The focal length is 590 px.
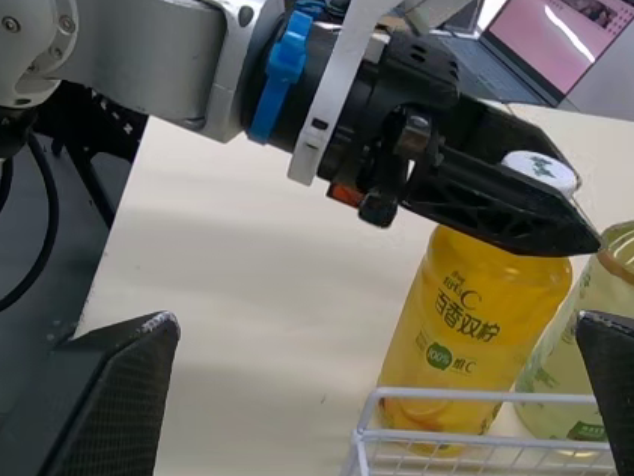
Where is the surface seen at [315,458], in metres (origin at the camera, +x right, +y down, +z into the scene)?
(-0.001, 0.113, 0.294)

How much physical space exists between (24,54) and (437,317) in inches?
7.16

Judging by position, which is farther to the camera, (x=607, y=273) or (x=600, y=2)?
(x=600, y=2)

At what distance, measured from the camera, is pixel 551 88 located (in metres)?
1.04

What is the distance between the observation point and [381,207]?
0.22 meters

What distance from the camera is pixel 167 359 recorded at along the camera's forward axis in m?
0.10

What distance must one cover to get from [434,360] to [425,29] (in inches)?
5.45

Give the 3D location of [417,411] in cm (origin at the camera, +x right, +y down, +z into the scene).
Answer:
(4.9, 8.4, 27.7)

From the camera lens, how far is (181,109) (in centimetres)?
21.9

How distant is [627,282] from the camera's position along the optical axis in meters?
0.26

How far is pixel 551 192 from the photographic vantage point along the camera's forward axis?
207 millimetres

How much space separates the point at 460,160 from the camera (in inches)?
8.03

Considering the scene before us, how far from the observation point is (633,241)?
10.35 inches

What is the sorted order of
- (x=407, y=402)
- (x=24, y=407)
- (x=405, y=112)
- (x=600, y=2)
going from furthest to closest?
(x=600, y=2) → (x=407, y=402) → (x=405, y=112) → (x=24, y=407)

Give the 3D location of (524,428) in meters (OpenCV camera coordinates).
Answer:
(0.119, 0.109, 0.325)

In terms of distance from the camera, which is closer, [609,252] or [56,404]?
[56,404]

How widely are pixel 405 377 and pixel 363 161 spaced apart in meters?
0.11

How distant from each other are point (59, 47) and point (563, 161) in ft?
0.63

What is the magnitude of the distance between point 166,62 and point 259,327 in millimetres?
194

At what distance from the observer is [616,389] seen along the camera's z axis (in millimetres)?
88

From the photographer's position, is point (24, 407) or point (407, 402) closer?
point (24, 407)

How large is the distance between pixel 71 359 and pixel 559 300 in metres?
0.21

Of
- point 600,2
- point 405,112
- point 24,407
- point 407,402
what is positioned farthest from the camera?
point 600,2
